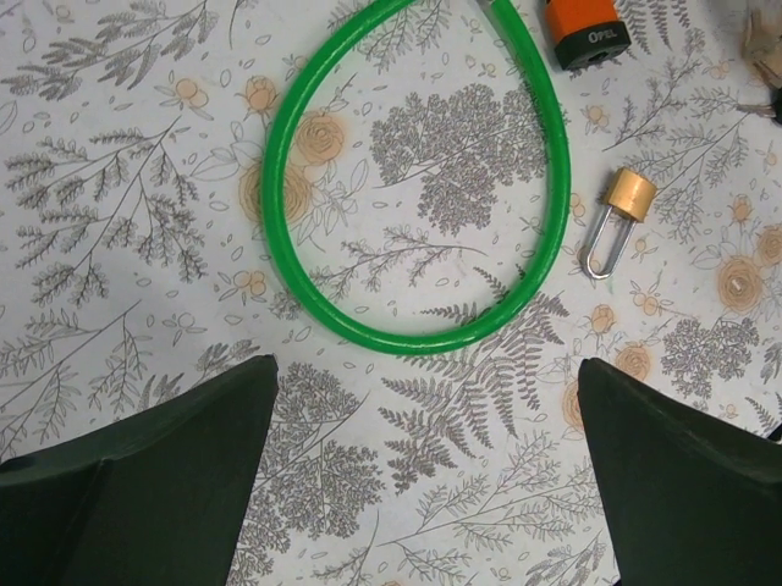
Q: At what distance from the camera does the brass padlock appear (mm)? Number only.
A: 340
Q: Is the target, the brass padlock, left or right of where the fingers are?
A: right
